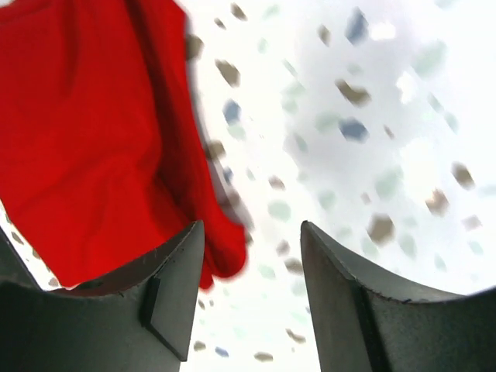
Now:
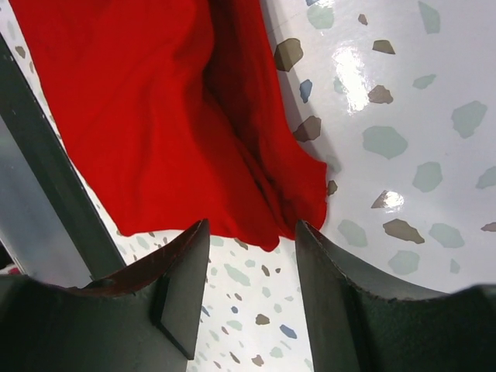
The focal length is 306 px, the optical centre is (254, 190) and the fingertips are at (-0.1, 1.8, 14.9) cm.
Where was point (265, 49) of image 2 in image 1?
[197, 144]
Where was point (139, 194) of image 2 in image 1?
[87, 252]
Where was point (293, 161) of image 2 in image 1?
[222, 226]
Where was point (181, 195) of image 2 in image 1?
[129, 252]
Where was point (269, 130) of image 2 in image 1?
[203, 204]
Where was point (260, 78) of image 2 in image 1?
[194, 165]
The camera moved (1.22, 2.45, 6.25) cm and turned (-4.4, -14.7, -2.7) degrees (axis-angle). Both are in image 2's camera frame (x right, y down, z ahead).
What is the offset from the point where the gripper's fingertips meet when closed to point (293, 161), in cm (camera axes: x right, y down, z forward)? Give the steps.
Match in image 1: (222, 226)
Lens distortion: small
With the camera's turn undone = (222, 226) rotated by (4.4, 14.7, 2.7) degrees = (300, 203)
Shift in y = 203 − 161 = 42 px
Pixels from centre = 203 − 190 = 13 px
Depth = (focal length × move down − pixels from centre × move ahead) / shift = (306 × 2.45 − 13 × 6.25) / 42 = (749.7 − 81.25) / 42 = 668.45 / 42 = 15.9 cm
Right of the camera = (x − centre x) × depth / focal length = (293 − 254) × 15.9 / 306 = 2.0 cm
Down from the camera = (y − centre y) × depth / focal length = (161 − 190) × 15.9 / 306 = -1.5 cm
From the fingertips = (right, down, depth) − fingertips = (2.0, -1.5, 15.9) − (-0.1, 1.8, 14.9) = (2.1, -3.3, 1.0) cm
Between the fingers? no
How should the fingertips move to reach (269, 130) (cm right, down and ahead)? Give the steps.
Match in image 1: (203, 204)
Lens distortion: small
With the camera's turn undone = (203, 204) rotated by (4.4, 14.7, 2.7) degrees = (282, 180)
Shift in y = 180 − 130 = 50 px
Pixels from centre = 180 − 190 = -10 px
Depth = (focal length × move down − pixels from centre × move ahead) / shift = (306 × 2.45 − (-10) × 6.25) / 50 = (749.7 − (-62.5)) / 50 = 812.2 / 50 = 16.2 cm
Right of the camera = (x − centre x) × depth / focal length = (269 − 254) × 16.2 / 306 = 0.8 cm
Down from the camera = (y − centre y) × depth / focal length = (130 − 190) × 16.2 / 306 = -3.2 cm
From the fingertips = (right, down, depth) − fingertips = (0.8, -3.2, 16.2) − (-0.1, 1.8, 14.9) = (0.9, -5.0, 1.3) cm
Between the fingers? no
